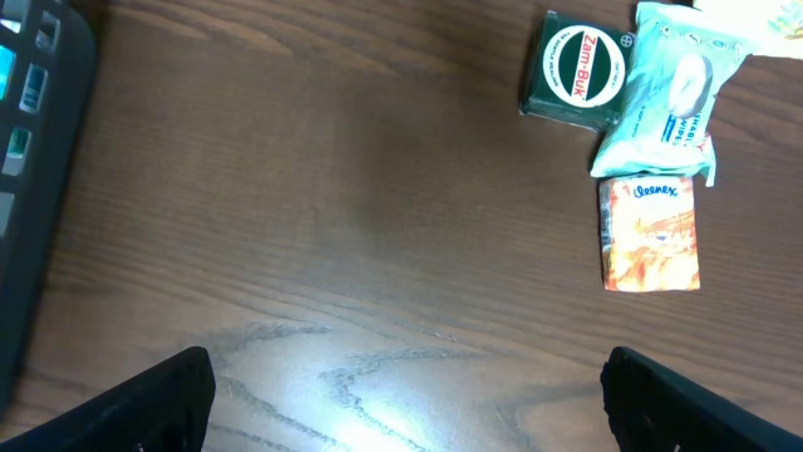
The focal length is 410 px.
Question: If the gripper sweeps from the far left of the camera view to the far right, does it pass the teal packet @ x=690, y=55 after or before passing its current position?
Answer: After.

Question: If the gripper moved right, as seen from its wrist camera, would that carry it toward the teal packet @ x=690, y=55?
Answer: Yes.

